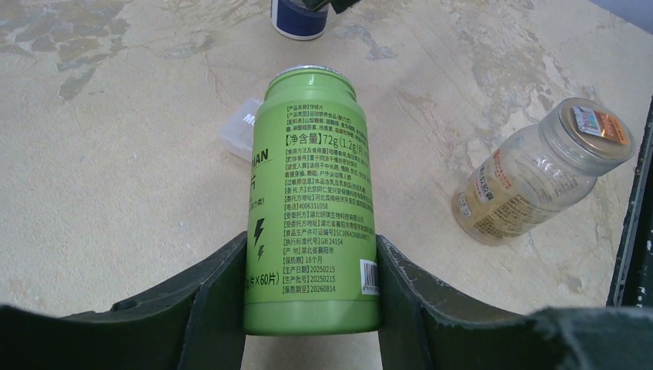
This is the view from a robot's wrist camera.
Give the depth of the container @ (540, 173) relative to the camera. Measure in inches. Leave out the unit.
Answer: 6.7
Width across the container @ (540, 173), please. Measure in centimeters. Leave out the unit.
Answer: 4.9
